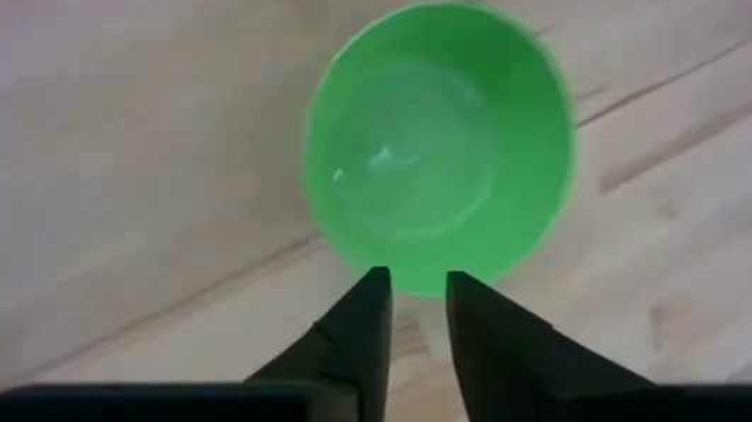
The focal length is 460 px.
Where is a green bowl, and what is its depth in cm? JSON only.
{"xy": [441, 145], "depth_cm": 22.7}
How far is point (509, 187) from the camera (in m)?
0.23
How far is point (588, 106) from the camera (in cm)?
24.8
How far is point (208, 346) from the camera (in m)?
0.21
